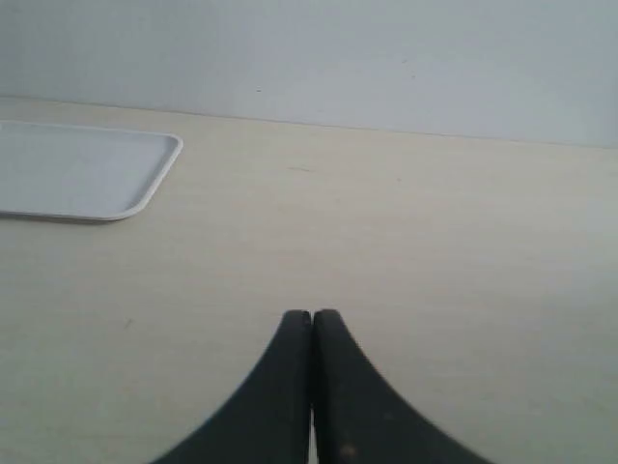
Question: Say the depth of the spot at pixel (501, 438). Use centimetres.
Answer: 30 centimeters.

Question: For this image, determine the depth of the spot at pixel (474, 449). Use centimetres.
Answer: 29 centimeters.

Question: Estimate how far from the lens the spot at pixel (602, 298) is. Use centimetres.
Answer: 41 centimeters.

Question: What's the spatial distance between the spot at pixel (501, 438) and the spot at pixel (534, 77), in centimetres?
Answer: 49 centimeters.

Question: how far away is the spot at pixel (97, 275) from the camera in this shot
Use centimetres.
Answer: 39 centimeters.

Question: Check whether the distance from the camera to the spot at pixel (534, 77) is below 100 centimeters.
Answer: Yes.

